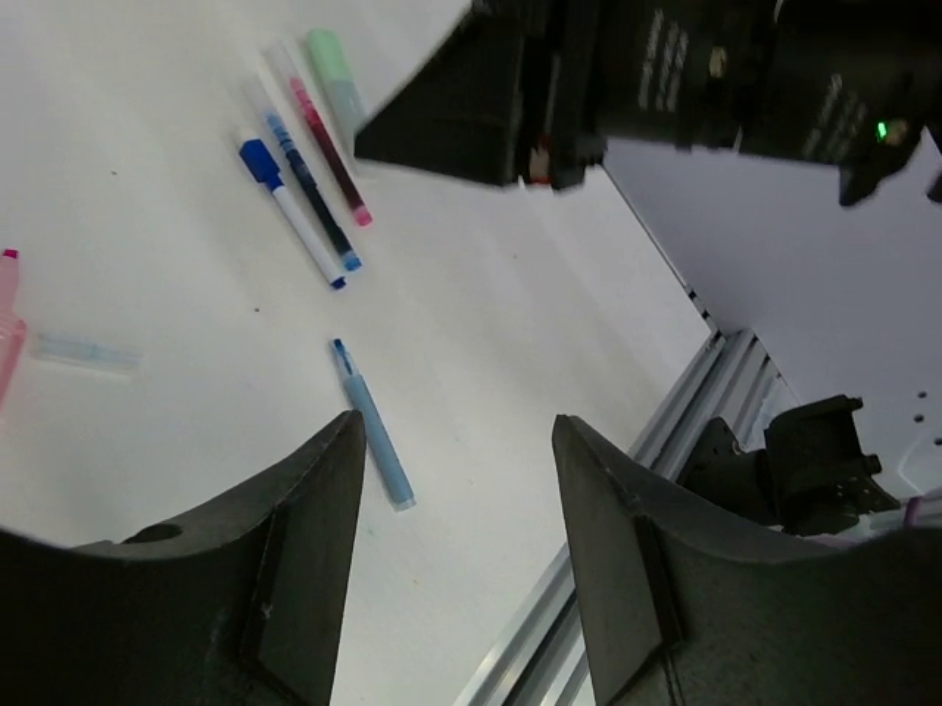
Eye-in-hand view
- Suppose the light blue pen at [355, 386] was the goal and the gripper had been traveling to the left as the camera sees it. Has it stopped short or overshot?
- Stopped short
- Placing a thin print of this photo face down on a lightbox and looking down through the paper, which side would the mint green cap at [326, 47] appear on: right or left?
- Right
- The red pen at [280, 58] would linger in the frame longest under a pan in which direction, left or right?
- Left
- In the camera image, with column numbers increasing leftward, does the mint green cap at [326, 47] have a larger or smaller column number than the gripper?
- Larger
